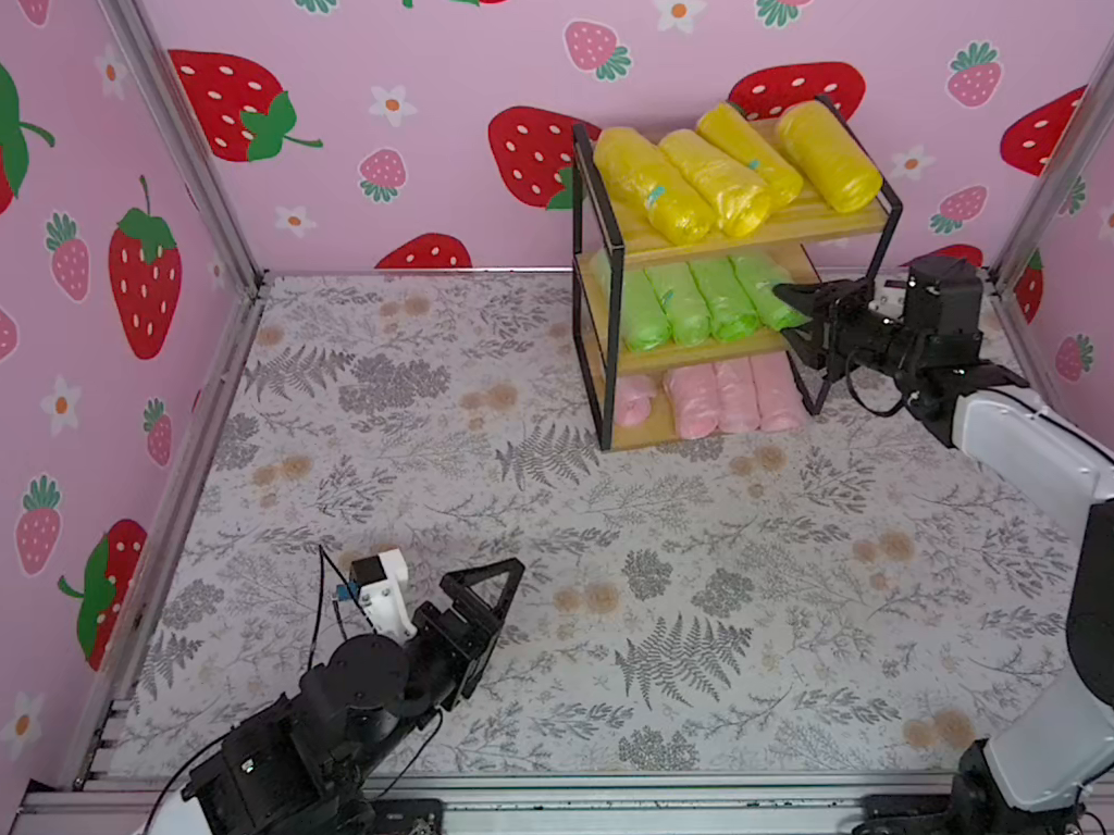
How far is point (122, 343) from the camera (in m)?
0.948
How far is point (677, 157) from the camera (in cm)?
80.7
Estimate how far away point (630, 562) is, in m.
0.936
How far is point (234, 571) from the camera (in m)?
0.930
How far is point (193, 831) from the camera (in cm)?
54.3
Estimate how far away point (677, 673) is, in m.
0.855
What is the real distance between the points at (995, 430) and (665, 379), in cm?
48.1
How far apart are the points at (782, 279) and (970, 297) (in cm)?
24.0
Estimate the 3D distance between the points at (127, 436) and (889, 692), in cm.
93.8
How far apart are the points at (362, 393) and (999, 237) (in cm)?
98.3
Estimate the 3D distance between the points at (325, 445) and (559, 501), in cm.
32.0
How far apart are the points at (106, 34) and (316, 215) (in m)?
0.354
